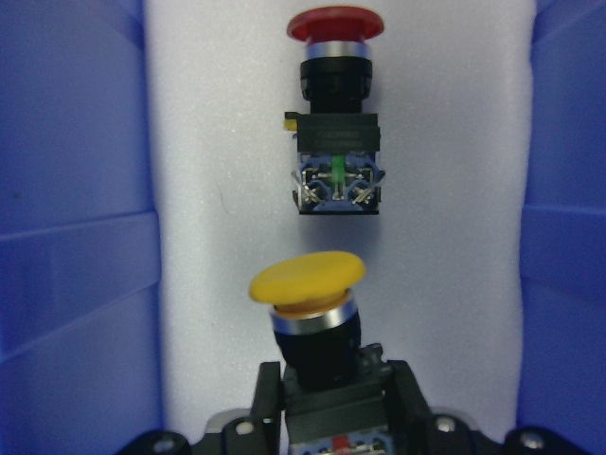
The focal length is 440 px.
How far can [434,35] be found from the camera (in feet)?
0.644

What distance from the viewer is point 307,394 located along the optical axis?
0.141 m

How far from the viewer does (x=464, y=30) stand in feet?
0.641

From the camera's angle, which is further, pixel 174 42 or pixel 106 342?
pixel 174 42

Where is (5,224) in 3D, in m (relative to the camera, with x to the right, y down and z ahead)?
(-0.075, -0.001, 0.110)

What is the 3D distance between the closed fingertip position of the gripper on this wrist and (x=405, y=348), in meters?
0.062

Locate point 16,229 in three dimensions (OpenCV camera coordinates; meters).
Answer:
(-0.075, 0.000, 0.114)

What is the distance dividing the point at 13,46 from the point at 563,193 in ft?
0.628

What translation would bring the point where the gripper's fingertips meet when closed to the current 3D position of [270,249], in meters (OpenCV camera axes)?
(-0.029, -0.048, 0.047)

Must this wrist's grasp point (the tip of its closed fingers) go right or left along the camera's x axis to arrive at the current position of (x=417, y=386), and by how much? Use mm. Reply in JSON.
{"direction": "right", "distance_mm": 22}

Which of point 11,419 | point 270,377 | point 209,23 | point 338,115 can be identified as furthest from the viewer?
point 209,23

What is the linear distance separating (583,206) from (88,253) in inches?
6.92

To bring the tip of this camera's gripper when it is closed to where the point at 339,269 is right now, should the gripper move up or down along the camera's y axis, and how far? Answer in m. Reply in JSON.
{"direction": "up", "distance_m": 0.044}

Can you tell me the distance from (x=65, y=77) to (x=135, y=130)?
0.051m

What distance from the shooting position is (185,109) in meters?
0.200

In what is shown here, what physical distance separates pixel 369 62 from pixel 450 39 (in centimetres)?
5.0

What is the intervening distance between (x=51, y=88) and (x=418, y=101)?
0.145m

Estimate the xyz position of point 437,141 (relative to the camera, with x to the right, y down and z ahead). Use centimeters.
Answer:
(6.1, -4.0, 20.1)

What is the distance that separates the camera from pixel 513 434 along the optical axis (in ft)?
0.351

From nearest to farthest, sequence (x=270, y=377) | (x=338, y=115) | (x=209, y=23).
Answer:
(x=270, y=377) < (x=338, y=115) < (x=209, y=23)

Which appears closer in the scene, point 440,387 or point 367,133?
point 367,133

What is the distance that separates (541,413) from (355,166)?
13.6 centimetres

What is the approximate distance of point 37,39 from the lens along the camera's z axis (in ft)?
0.406

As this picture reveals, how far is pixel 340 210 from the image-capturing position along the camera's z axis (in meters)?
0.175

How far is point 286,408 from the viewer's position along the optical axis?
0.141 m

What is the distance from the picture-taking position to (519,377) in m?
0.210

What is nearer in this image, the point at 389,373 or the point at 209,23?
the point at 389,373
